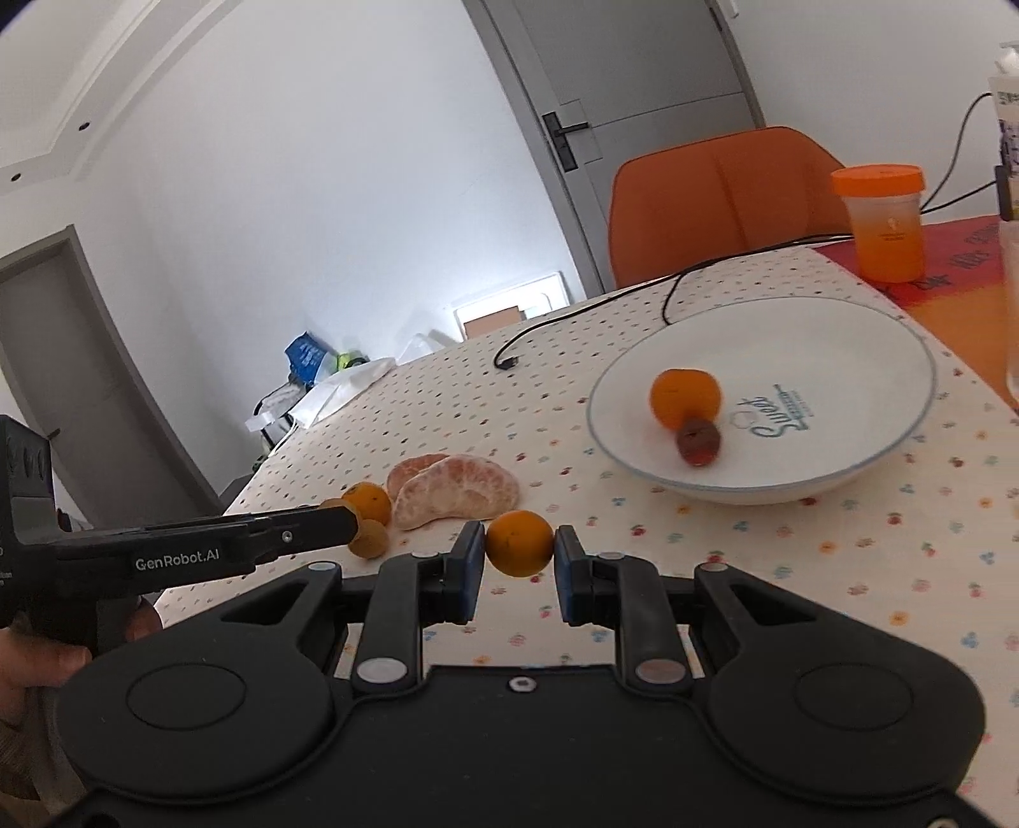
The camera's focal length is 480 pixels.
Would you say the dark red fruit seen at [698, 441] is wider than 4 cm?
no
